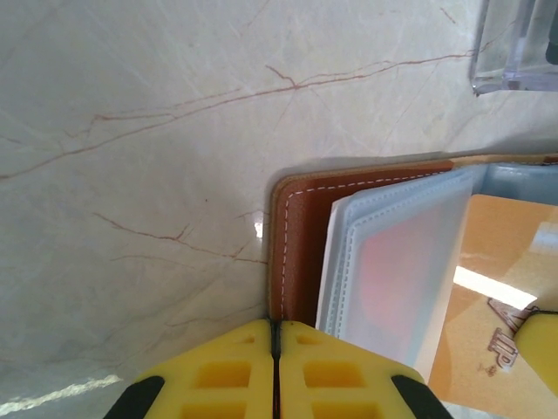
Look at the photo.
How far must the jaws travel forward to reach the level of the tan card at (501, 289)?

Approximately 0.8 inches.

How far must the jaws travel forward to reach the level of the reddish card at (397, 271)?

Approximately 0.4 inches.

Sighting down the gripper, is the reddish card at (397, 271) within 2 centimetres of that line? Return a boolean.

False

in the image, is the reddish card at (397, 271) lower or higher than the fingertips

Higher.

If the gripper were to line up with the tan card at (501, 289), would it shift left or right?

Right.

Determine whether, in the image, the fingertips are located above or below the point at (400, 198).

Below.

